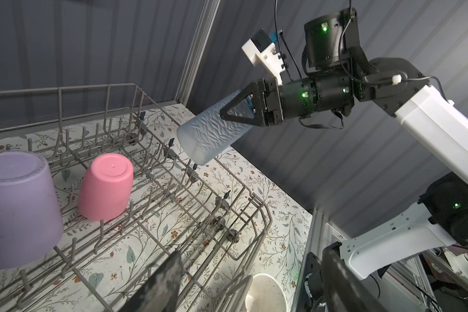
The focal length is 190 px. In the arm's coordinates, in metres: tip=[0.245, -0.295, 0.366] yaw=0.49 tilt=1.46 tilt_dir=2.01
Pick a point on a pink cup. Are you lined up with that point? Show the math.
Pink cup: pixel (107, 182)
Where the gripper would land if lowered straight down: below the image
Offset right in the image ≈ -0.153 m
Offset up in the image ≈ 0.179 m
Image right, in the arm's axes = (cos(yaw), sin(yaw)) = (cos(0.49), sin(0.49)) = (0.882, 0.471)
Image up, in the arm's axes = (-sin(yaw), cos(yaw)) = (-0.471, 0.882)
Move = offset right × image right + offset up × image up = -0.153 × (0.882, 0.471) + 0.179 × (-0.471, 0.882) = (-0.219, 0.086) m
Target = tip + move = (0.245, -0.295) + (-0.219, 0.086) = (0.026, -0.209) m
Distance to move = √((-0.219)² + 0.086²) = 0.235 m
Lined up (within 0.02 m)? 0.235 ≥ 0.02, so no
